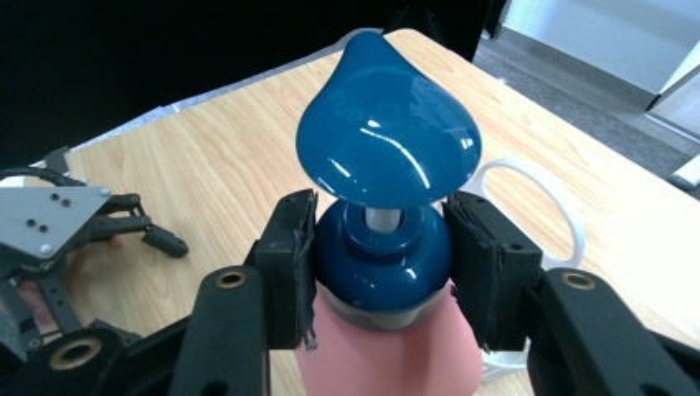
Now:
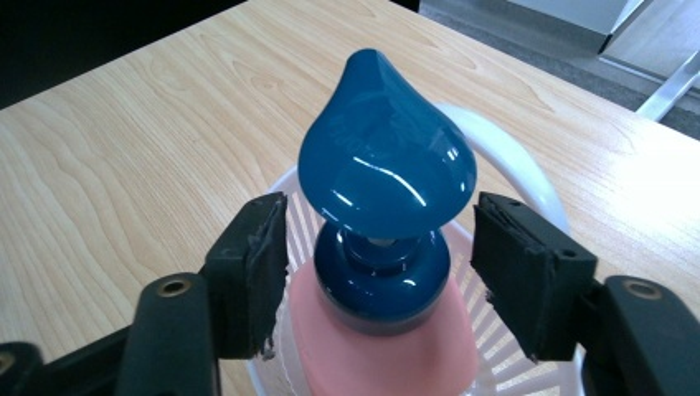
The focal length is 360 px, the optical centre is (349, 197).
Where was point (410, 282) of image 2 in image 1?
moved
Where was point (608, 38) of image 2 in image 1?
[656, 98]
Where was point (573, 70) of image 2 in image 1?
[618, 123]
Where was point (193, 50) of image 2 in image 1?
[312, 82]
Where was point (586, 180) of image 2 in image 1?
[607, 219]
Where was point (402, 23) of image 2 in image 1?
[474, 80]
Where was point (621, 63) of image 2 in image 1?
[667, 122]
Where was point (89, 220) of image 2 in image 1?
[247, 198]
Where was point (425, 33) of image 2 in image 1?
[492, 91]
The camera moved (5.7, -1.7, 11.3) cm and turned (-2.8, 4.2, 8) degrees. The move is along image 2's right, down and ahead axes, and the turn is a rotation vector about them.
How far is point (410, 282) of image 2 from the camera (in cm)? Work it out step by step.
Same point in image 1: it moved, so can't triangulate
Depth ≈ 8.2 cm
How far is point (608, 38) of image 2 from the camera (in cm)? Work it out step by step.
Same point in image 1: (656, 98)
Lens distortion: small
Corrected for the turn = (656, 98) rotated by (2.8, -4.2, -8) degrees = (601, 46)
Parallax in y = 46 - 38 = 8 px, too small to triangulate
Depth ≈ 129.0 cm
